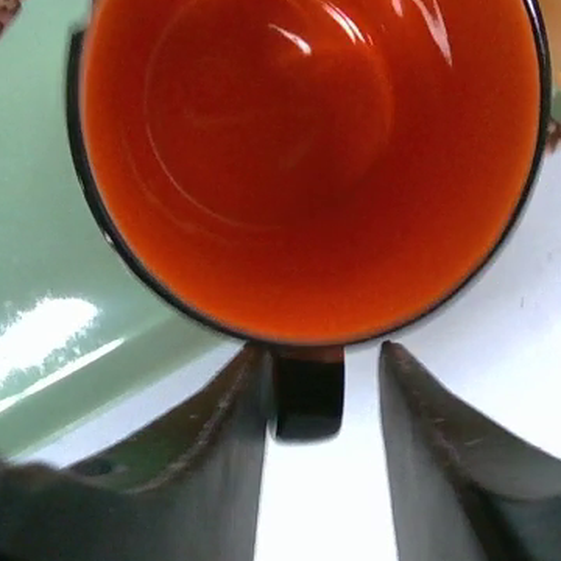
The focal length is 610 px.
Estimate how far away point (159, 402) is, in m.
0.204
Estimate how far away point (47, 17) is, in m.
0.169
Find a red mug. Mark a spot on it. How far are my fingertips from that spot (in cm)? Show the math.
Where the fingertips would meet: pixel (323, 354), depth ~ 14.9 cm
Red mug: pixel (309, 88), depth ~ 18.3 cm
Forward = object depth - fingertip depth = 18.3 - 14.9 = 3.4 cm
Right of the fingertips ~ -0.4 cm
Down from the fingertips ~ -7.6 cm
Distance = sqrt(forward**2 + right**2 + down**2) = sqrt(3.4**2 + (-0.4)**2 + (-7.6)**2) = 8.3 cm
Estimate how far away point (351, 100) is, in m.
0.185
